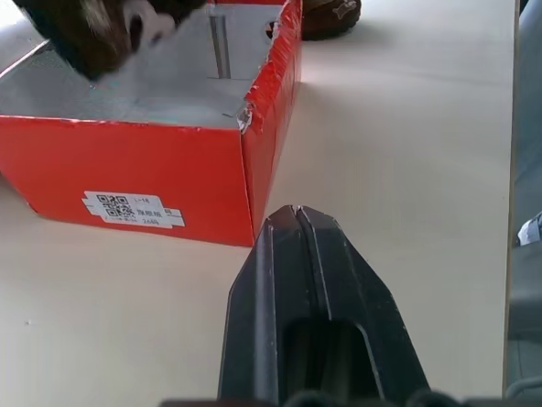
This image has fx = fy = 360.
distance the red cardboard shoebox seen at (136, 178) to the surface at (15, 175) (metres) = 0.076
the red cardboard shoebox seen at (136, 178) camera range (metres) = 0.172
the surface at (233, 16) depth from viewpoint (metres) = 0.277
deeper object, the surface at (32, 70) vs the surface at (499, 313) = surface at (32, 70)
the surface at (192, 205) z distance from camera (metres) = 0.179
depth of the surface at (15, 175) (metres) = 0.190
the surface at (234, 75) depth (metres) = 0.308
